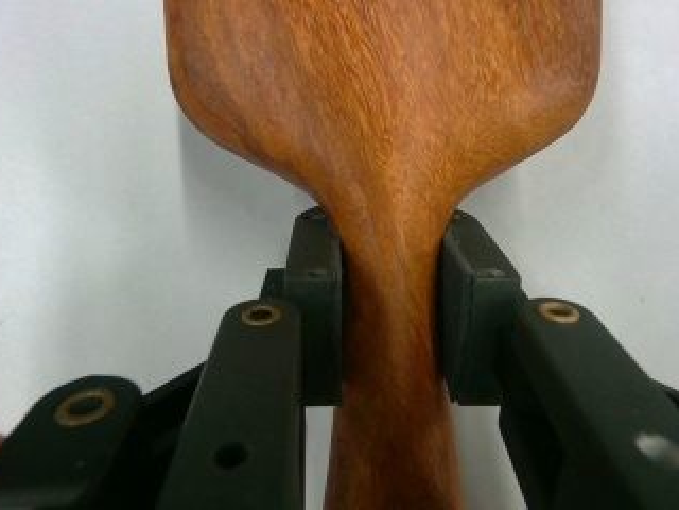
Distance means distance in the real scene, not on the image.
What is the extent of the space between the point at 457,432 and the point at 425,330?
0.078ft

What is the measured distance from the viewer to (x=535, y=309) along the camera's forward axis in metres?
0.074

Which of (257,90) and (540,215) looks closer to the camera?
(257,90)

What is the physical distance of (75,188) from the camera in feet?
0.388

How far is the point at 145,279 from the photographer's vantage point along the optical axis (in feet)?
0.369

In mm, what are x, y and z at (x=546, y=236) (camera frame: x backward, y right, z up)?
(-112, 51, 4)

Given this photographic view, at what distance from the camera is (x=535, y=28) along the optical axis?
8.8 cm

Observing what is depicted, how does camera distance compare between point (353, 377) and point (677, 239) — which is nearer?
point (353, 377)

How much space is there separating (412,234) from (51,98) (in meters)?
0.105

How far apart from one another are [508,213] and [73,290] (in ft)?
0.354

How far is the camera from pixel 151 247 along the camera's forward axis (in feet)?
0.375

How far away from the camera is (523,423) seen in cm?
7.1

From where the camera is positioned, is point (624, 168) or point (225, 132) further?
point (624, 168)

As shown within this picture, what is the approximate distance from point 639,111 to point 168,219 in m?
0.125

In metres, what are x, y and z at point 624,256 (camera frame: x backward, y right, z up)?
(-0.111, 0.070, 0.000)

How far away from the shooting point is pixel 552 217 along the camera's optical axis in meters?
0.113

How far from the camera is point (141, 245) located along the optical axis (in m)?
0.114
